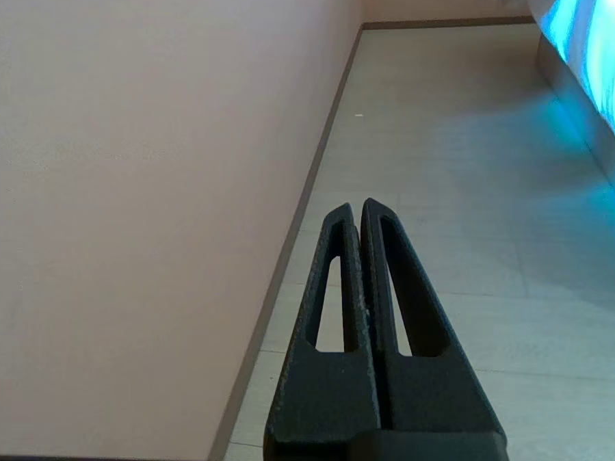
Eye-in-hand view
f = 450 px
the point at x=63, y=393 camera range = 40 cm
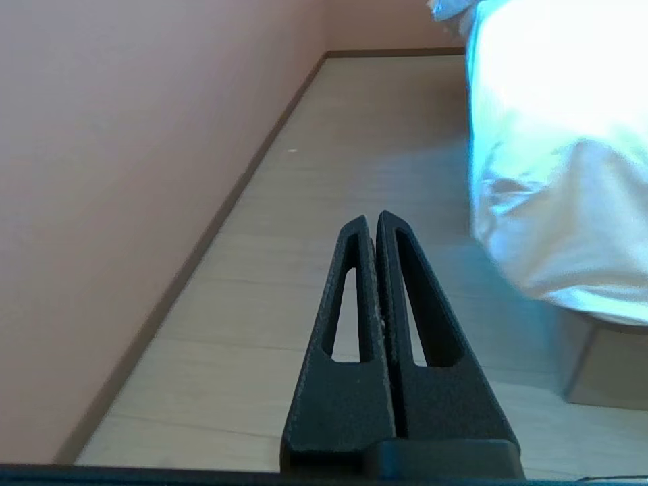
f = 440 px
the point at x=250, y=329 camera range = 102 cm
